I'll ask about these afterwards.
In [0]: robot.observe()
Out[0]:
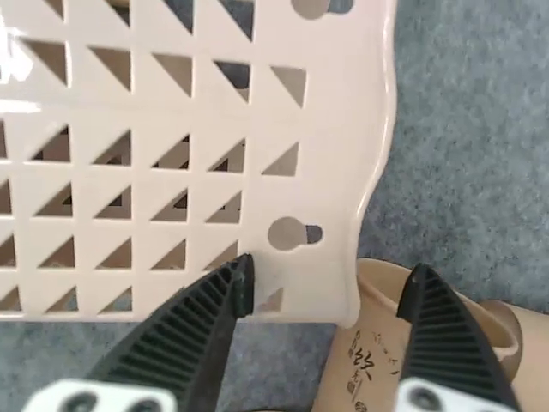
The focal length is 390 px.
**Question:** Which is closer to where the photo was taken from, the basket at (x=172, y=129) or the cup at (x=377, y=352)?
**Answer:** The basket, I think.

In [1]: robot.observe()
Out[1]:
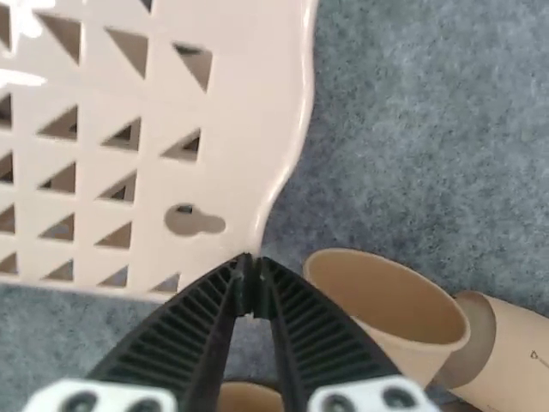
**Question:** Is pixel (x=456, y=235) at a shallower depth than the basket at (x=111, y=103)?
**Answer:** no

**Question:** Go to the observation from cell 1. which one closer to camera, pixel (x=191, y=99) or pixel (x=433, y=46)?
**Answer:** Pixel (x=191, y=99) sits closer.

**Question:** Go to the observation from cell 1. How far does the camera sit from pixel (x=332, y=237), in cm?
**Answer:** Its depth is about 20.3 cm.

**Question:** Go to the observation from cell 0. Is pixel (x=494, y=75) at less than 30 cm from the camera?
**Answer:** yes

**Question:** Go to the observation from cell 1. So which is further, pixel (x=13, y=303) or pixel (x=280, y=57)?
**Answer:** Probably pixel (x=13, y=303).

